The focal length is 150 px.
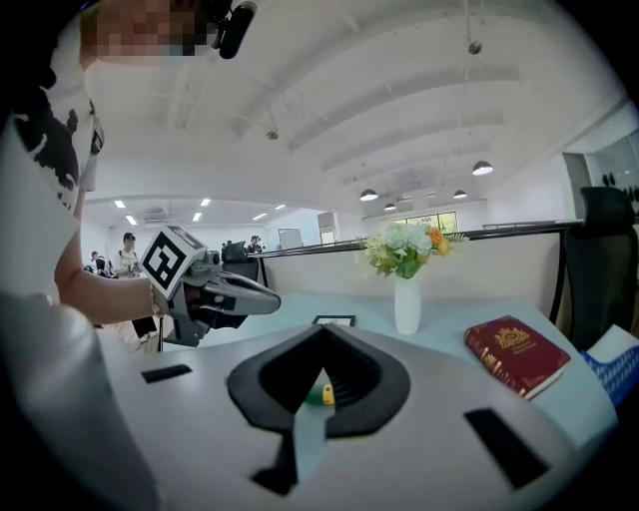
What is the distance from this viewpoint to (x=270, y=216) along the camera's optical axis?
5.210 metres

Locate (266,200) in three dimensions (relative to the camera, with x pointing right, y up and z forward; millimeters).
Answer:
(-1441, 1297, 3568)

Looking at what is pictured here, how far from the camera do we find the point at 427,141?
9.772ft

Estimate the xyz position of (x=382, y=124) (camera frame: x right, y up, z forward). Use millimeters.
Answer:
(1380, 2951, 2748)

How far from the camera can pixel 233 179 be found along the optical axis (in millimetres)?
2792

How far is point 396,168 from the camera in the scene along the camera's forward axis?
4111mm

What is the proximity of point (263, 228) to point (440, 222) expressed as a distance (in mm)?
6440

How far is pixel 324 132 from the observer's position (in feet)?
9.758

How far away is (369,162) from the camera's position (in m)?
4.097

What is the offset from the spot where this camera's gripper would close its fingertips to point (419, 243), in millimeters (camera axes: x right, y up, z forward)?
(212, 71, 183)

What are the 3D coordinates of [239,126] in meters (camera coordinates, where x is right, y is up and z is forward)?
(-1.690, 2.519, 2.278)

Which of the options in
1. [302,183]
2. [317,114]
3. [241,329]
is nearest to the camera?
[241,329]

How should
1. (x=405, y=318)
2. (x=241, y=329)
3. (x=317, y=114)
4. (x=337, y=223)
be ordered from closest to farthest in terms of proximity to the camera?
(x=405, y=318), (x=241, y=329), (x=317, y=114), (x=337, y=223)

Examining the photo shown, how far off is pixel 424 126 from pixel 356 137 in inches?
67.99

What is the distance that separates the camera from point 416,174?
4.457 meters

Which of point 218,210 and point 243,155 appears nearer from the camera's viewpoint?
point 243,155

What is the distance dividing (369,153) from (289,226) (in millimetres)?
3481

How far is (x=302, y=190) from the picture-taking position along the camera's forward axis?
13.630ft

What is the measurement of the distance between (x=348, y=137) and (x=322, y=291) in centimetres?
394.0

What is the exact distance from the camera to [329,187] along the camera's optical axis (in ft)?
16.197

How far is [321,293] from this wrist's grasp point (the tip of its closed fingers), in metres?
0.780

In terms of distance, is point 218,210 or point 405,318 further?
point 218,210

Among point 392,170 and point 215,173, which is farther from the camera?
point 392,170

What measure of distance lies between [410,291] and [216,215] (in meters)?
5.743

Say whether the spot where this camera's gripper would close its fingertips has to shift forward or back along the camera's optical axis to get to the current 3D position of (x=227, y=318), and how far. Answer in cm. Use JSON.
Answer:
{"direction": "forward", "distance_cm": 7.4}

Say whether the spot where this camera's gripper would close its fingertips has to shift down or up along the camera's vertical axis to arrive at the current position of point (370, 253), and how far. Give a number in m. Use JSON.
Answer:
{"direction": "up", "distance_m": 0.049}

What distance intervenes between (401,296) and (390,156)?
483.7 centimetres
